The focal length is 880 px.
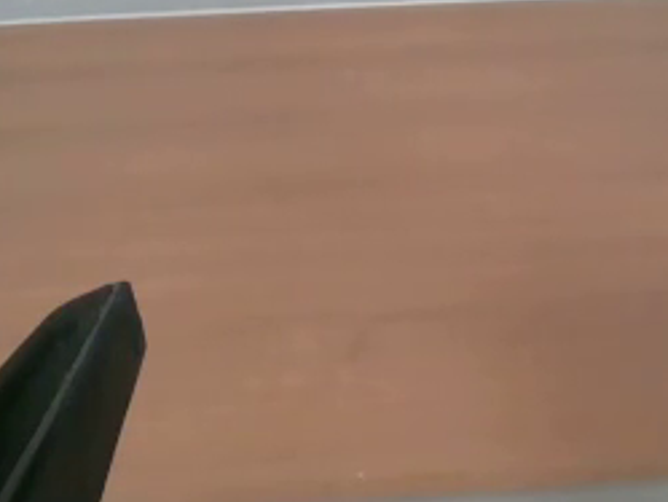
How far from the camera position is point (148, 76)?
78.0 cm

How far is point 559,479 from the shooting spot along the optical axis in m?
0.391

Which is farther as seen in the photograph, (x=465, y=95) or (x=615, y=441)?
(x=465, y=95)

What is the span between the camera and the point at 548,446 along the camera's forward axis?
40.5cm

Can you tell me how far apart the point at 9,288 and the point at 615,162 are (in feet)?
1.352

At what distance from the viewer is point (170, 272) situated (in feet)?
1.763

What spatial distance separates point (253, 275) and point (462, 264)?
12.6 cm

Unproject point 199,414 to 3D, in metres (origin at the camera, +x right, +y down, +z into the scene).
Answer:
(-0.066, 0.081, 0.435)

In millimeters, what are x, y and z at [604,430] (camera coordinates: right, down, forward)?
(132, 87, 411)

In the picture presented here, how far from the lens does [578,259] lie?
1.729 ft

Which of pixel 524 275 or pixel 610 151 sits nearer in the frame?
pixel 524 275

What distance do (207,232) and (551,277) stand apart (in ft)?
0.718

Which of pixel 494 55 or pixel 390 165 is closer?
pixel 390 165

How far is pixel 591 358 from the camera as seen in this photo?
1.484 ft

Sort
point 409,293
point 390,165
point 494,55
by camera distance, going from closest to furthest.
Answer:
point 409,293, point 390,165, point 494,55

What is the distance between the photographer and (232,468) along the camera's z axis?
0.406 meters

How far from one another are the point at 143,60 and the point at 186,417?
1.525 feet

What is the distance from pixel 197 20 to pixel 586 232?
0.497 m

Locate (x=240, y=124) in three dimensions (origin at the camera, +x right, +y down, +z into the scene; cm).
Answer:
(-7.0, -9.6, 69.9)

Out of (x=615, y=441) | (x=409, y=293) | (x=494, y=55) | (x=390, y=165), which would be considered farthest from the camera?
(x=494, y=55)

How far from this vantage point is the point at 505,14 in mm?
873

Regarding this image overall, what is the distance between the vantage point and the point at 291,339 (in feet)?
1.570

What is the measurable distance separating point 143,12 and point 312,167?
0.361 metres
